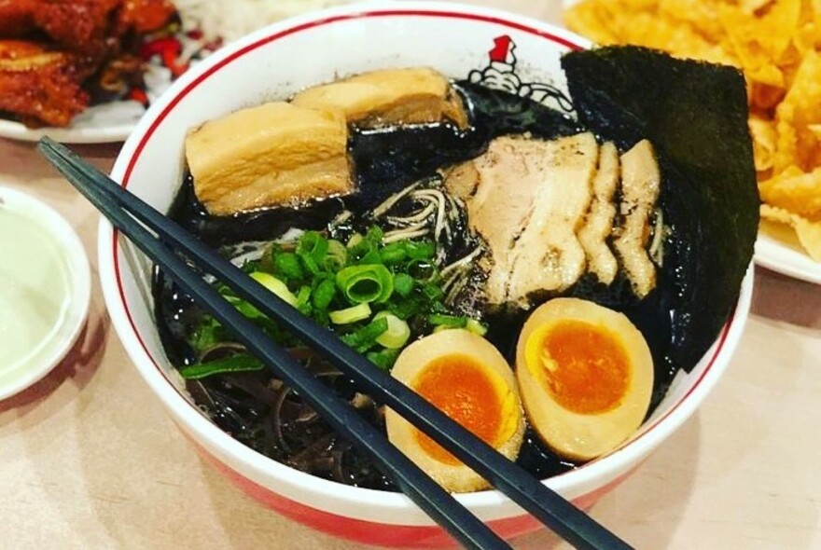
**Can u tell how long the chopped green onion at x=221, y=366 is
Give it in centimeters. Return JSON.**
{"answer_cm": 2.4}

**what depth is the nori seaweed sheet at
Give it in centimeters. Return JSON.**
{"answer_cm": 45.3}

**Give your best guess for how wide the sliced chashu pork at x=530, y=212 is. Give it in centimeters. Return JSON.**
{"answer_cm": 4.6}

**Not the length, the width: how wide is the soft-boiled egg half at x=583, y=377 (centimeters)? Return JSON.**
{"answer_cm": 4.0}

